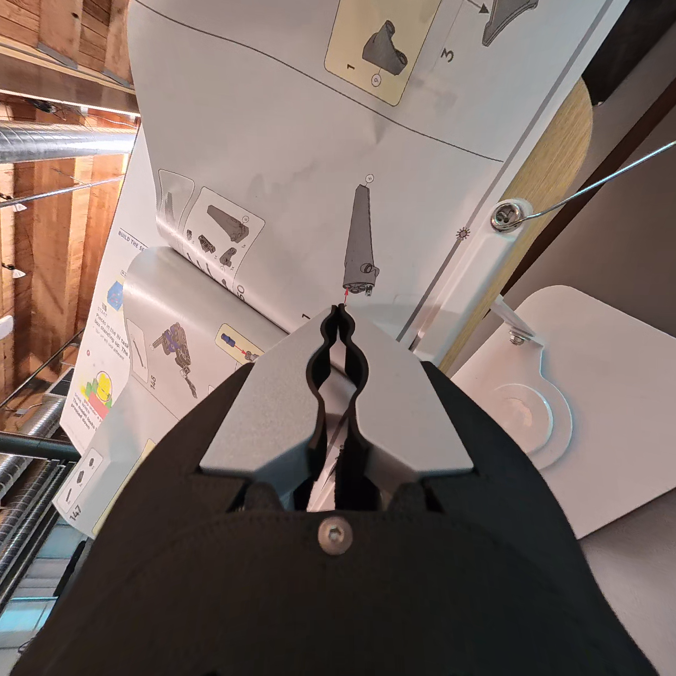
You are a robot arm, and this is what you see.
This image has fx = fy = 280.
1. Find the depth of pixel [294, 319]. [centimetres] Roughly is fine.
Roughly 16 cm
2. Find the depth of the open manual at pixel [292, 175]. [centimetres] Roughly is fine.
Roughly 15 cm
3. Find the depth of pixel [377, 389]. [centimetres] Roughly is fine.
Roughly 8 cm
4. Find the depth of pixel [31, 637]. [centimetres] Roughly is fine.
Roughly 442 cm
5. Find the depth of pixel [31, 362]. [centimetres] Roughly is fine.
Roughly 461 cm
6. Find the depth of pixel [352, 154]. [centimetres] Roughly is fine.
Roughly 14 cm
